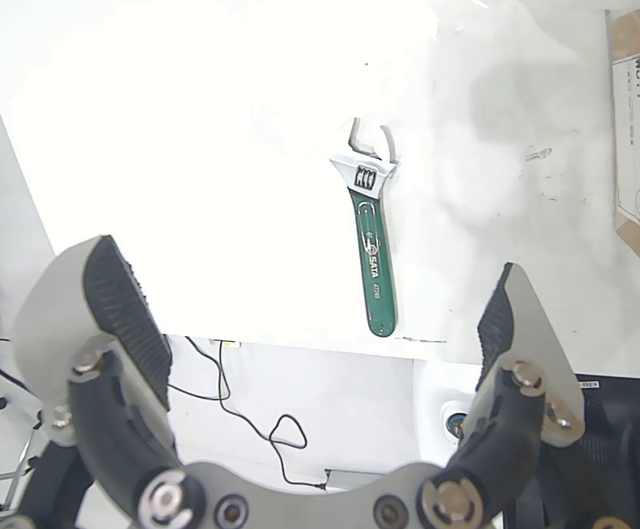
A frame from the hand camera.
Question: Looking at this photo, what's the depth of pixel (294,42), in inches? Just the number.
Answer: 8.6

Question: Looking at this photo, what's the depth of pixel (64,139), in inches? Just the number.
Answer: 12.0

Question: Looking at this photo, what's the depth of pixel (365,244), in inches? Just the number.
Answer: 10.1

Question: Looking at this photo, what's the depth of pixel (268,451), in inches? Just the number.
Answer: 53.4

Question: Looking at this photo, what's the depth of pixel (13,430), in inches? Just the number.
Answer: 78.4

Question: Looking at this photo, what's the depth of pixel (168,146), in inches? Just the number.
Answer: 10.9

